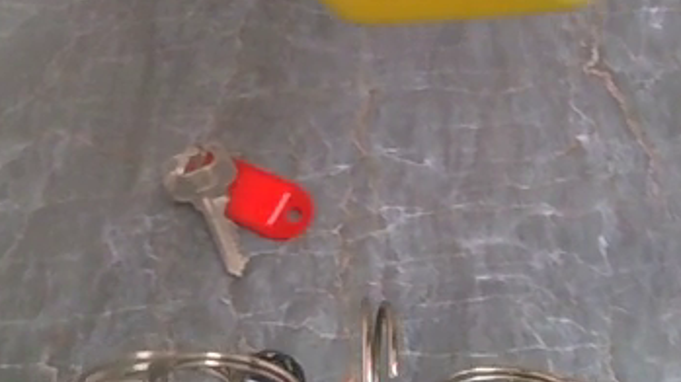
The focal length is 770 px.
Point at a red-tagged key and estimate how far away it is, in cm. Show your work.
Pixel: (272, 207)
Opposite edges: (231, 188), (309, 223)
Span in pixels = √((309 - 231)² + (223 - 188)²) = 85 px
Actual span ≈ 3.0 cm
Distance from the camera = focal length × actual span / span in pixels = 770 × 3.0 / 85 = 27.2 cm
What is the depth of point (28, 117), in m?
0.292
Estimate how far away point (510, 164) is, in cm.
28.2
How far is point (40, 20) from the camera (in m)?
0.318
